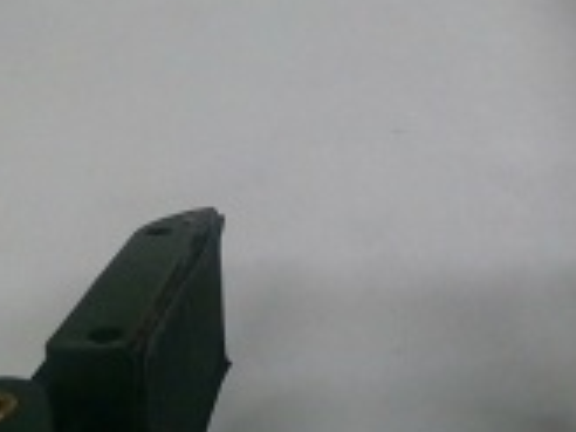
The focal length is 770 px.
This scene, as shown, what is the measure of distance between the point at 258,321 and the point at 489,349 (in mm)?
38

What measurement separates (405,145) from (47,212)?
0.068 meters

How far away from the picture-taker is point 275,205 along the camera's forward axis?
5.54 inches

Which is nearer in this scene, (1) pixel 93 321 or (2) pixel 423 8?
(1) pixel 93 321

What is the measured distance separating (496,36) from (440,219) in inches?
1.98

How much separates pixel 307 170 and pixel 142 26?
0.184 ft

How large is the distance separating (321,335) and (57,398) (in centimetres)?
6.1

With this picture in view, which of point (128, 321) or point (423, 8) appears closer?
point (128, 321)

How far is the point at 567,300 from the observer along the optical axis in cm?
12.4

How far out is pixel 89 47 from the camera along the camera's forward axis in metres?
0.169

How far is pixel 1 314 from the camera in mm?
132

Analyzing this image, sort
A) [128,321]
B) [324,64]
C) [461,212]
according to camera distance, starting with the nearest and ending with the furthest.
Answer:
[128,321], [461,212], [324,64]

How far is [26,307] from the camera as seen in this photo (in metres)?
0.133

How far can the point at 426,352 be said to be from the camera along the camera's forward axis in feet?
0.398

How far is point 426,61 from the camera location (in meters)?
0.159

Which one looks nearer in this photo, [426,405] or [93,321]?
[93,321]

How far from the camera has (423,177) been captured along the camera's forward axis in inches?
5.58

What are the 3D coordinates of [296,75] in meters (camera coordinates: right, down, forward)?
(0.002, -0.029, 0.160)

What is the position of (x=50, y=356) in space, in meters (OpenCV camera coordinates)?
(-0.021, 0.012, 0.069)

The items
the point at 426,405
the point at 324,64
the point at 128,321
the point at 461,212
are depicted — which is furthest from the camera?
the point at 324,64

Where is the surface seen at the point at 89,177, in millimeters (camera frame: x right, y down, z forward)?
(-37, -7, 148)

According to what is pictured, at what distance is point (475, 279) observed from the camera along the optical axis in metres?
0.128
